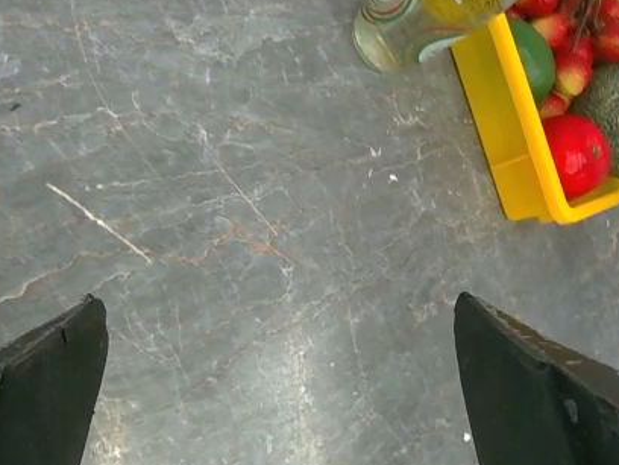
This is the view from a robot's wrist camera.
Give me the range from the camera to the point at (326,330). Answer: Around 0.395 m
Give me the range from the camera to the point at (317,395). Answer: Around 0.380 m
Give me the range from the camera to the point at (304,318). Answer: Around 0.386 m
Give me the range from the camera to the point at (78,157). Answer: Around 0.321 m
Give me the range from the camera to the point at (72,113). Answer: Around 0.324 m
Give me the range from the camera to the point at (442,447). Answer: Around 0.433 m
